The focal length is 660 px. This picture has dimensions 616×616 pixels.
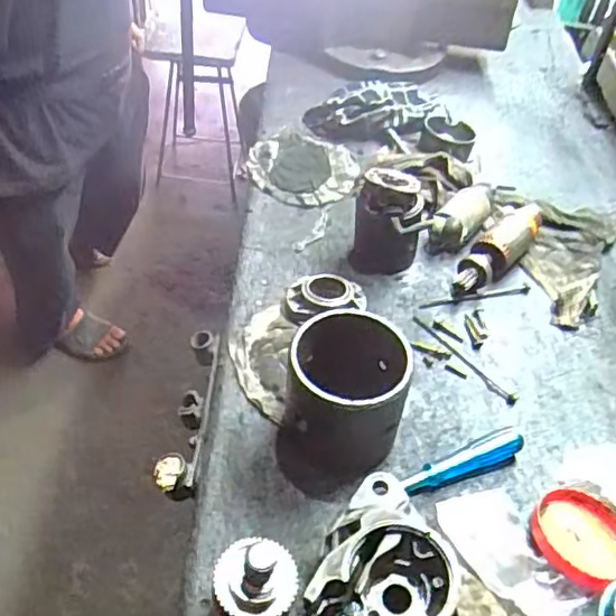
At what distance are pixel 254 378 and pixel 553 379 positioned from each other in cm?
32.9

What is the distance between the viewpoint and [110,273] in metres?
1.88

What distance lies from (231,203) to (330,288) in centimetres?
143.7

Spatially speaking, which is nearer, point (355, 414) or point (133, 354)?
point (355, 414)

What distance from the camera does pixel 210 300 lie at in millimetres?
1860

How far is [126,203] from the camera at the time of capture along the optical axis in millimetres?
1468

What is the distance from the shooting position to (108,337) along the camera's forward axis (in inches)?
65.13

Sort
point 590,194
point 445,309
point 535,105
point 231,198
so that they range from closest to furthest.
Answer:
point 445,309, point 590,194, point 535,105, point 231,198

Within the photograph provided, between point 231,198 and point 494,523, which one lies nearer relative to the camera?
point 494,523

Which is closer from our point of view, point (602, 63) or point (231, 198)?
point (602, 63)

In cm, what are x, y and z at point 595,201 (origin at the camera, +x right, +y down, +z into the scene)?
(41.6, -15.5, 95.7)

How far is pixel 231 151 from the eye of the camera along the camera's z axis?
220.7 centimetres

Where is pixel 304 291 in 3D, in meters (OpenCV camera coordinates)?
(-0.004, -0.018, 0.750)

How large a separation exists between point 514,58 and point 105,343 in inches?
44.38

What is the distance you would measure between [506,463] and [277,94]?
2.244 ft

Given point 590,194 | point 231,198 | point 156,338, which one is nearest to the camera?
point 590,194

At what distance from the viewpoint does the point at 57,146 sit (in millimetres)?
1048

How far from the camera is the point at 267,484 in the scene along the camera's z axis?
60.9 cm

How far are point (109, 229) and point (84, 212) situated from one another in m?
0.10

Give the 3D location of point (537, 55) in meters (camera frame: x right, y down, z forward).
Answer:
(0.428, -0.472, 1.236)

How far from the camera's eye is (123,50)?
101.9 cm

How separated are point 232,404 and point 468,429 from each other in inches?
9.46

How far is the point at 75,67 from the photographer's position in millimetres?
994
